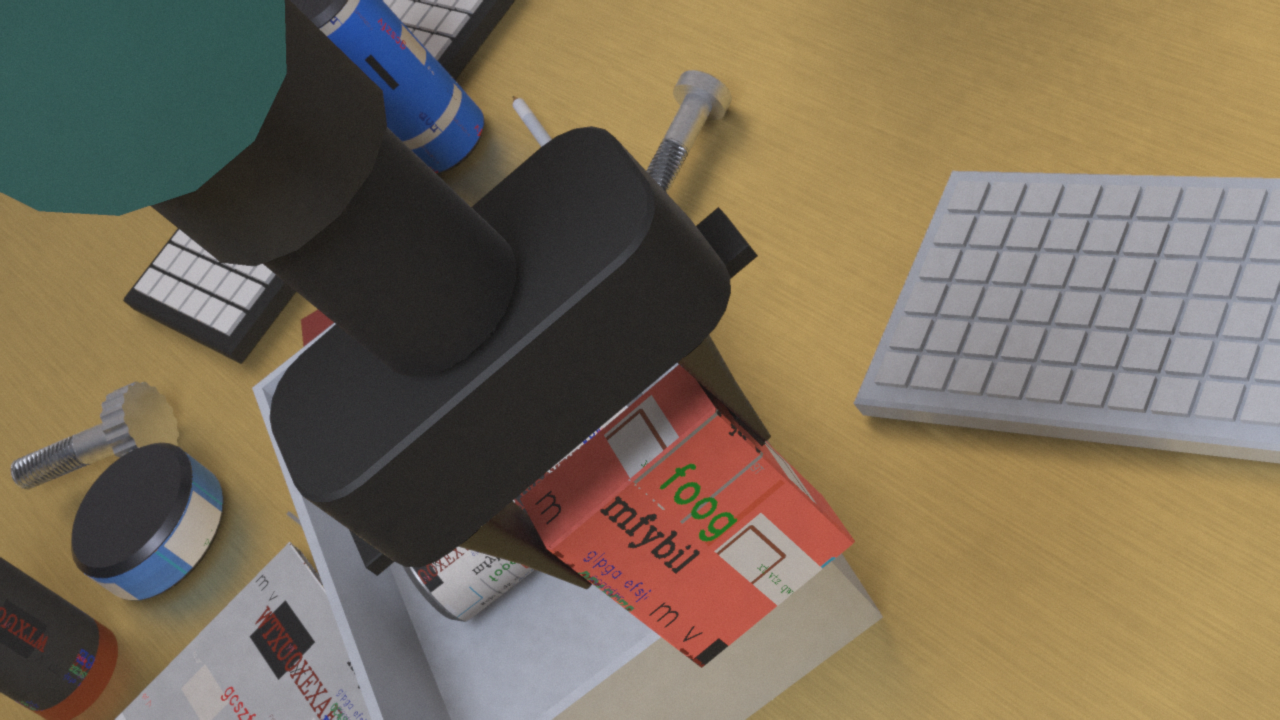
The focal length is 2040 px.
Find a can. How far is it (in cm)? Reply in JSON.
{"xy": [403, 79], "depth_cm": 113.8}
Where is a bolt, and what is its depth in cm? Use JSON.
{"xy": [688, 122], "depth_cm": 106.9}
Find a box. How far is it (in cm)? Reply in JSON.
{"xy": [686, 518], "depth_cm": 57.0}
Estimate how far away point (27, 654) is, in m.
1.055
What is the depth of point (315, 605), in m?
1.027
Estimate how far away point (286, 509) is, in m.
1.097
